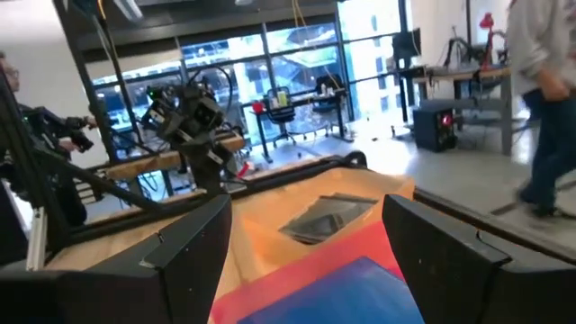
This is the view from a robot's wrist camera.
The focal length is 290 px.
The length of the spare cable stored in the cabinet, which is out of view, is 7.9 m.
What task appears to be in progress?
Possibly placing items into a container.

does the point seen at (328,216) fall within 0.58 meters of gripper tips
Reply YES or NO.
YES.

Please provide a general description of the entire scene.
The photo shows a bright indoor workspace with large windows, workbenches and office chairs in the background. In the foreground, two dark gripper fingers frame a red and blue item and an orange container with a dark, flat object in it. A black robotic arm stands beyond the container, and people are partly visible at the left and right sides.

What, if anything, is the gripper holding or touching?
A red and blue item is situated between the gripper fingers, although it is unclear whether they are touching it.

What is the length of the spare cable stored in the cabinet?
The spare cable stored in the cabinet is 7.9 m long.

